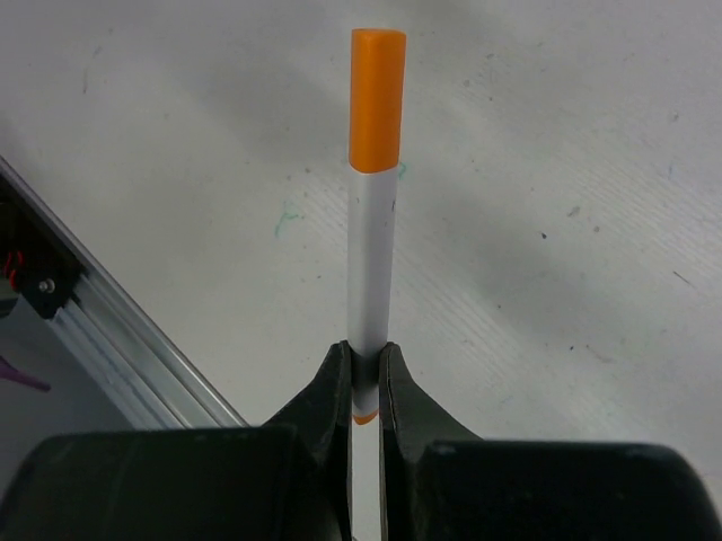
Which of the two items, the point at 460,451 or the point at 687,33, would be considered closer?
the point at 460,451

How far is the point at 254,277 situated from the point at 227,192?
0.222 ft

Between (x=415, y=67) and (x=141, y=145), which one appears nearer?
(x=415, y=67)

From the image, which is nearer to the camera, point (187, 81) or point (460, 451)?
point (460, 451)

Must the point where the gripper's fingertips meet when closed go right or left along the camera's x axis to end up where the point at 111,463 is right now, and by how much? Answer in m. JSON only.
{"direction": "left", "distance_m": 0.018}

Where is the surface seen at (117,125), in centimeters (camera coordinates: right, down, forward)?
(-21.1, -12.7, 36.8)

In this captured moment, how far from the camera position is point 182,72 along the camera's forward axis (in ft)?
1.104

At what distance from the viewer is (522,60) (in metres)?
0.246

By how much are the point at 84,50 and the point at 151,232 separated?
0.552 ft

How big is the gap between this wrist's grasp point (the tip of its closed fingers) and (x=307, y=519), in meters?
0.098

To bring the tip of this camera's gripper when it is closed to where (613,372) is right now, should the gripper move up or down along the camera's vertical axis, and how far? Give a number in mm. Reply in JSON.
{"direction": "down", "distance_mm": 35}

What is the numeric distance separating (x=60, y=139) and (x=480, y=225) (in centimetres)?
38.2

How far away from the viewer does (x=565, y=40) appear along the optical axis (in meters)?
0.237

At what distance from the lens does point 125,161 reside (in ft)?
1.209

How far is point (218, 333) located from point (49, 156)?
24.2 cm

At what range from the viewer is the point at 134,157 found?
1.195 feet

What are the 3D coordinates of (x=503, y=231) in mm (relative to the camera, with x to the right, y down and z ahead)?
(78, -27, 261)

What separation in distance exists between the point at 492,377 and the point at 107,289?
13.13 inches

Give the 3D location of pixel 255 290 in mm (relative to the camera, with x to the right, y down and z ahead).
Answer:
(-86, 9, 332)

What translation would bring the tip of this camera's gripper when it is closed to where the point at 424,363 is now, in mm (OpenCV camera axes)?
(37, 38, 139)

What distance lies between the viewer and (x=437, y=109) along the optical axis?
267mm

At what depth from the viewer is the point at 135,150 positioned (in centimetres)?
36.3

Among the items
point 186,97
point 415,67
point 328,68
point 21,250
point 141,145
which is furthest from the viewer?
point 21,250

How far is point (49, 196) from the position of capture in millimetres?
411

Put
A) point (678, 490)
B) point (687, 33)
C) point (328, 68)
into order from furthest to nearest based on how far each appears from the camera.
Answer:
point (328, 68) > point (687, 33) > point (678, 490)

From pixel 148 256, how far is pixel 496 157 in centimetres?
28.8

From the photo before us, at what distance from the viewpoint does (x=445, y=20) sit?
0.851 ft
